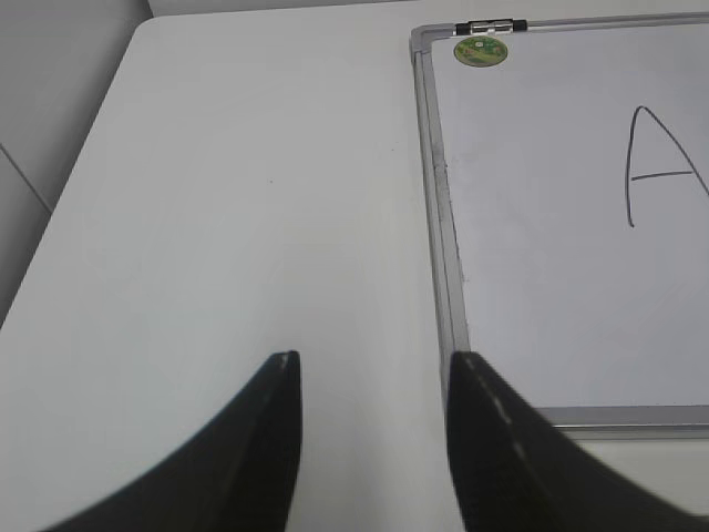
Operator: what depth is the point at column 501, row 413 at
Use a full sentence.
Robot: Relative to the camera, the point at column 501, row 413 sits at a depth of 9.0 cm.
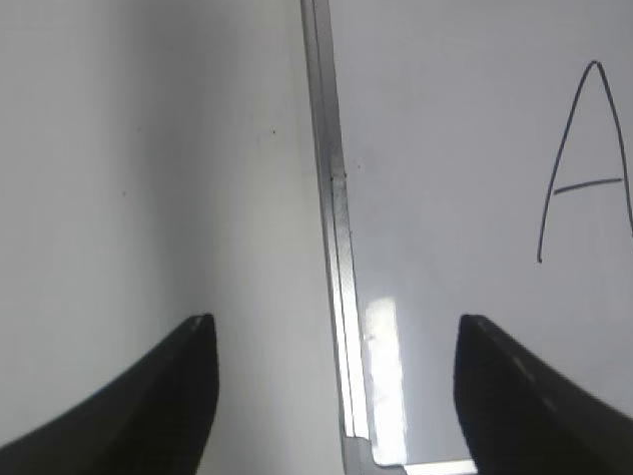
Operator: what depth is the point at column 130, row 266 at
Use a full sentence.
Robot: Relative to the camera, the point at column 130, row 266 sits at a depth of 35.5 cm.
